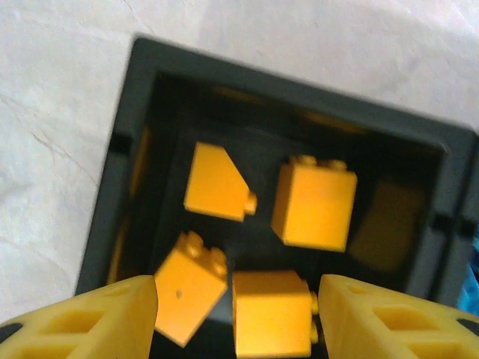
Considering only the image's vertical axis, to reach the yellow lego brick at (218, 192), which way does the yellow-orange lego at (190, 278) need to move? up
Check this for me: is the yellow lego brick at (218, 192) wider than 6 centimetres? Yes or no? no
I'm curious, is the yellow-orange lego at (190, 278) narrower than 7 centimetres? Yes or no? yes
